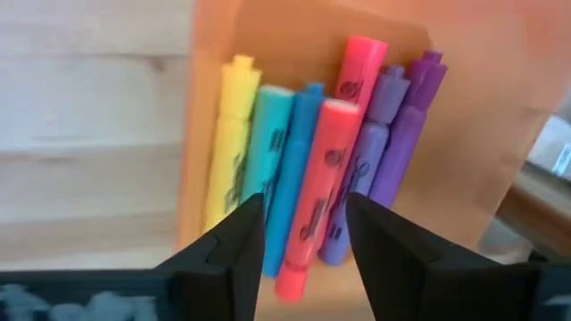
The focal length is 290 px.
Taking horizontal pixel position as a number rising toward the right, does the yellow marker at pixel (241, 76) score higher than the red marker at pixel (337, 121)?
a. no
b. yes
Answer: a
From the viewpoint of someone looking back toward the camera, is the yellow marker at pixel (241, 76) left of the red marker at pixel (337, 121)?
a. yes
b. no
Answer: b
